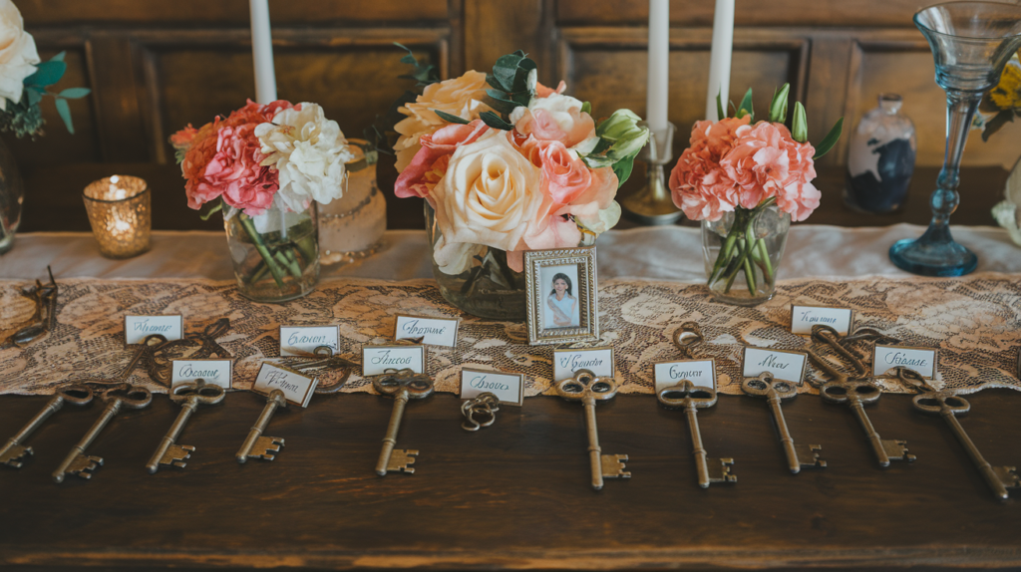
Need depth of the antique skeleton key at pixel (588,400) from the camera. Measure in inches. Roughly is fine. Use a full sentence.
From where the picture was taken, the antique skeleton key at pixel (588,400) is about 29 inches away.
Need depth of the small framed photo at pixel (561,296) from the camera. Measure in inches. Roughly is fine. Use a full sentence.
From where the picture was taken, the small framed photo at pixel (561,296) is about 31 inches away.
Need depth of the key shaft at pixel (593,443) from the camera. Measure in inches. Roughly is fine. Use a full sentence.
From where the picture was taken, the key shaft at pixel (593,443) is about 27 inches away.
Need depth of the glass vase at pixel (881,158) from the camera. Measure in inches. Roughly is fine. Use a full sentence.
From where the picture was taken, the glass vase at pixel (881,158) is about 40 inches away.
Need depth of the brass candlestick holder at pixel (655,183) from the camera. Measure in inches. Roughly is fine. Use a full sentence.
From where the picture was taken, the brass candlestick holder at pixel (655,183) is about 42 inches away.
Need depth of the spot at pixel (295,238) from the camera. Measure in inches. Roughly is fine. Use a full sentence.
From where the picture was taken, the spot at pixel (295,238) is about 34 inches away.
